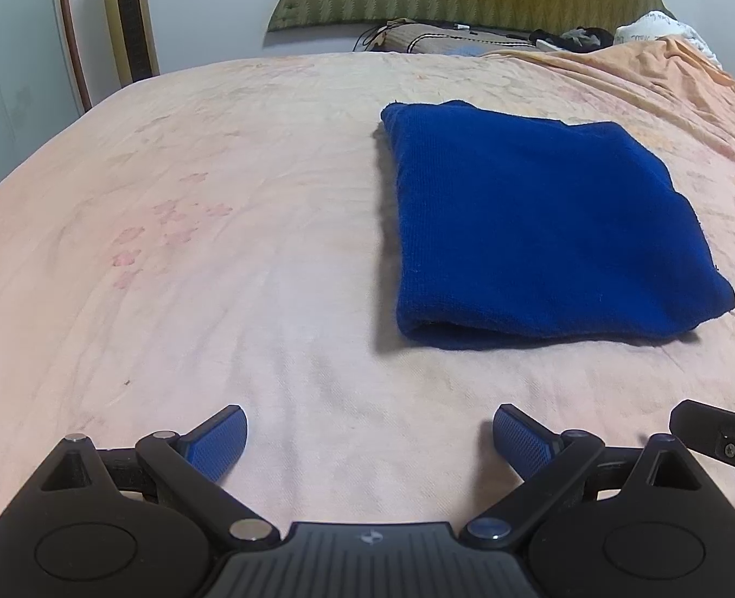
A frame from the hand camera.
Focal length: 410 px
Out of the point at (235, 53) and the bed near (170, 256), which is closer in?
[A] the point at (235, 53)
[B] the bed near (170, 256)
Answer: [B]
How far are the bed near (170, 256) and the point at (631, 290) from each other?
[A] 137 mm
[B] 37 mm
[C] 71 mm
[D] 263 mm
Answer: [D]
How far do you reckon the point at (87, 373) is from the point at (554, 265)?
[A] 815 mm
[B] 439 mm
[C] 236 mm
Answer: [C]
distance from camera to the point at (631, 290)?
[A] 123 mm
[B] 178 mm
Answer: [B]
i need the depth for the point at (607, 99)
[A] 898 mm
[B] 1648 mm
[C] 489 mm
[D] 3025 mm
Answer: [C]
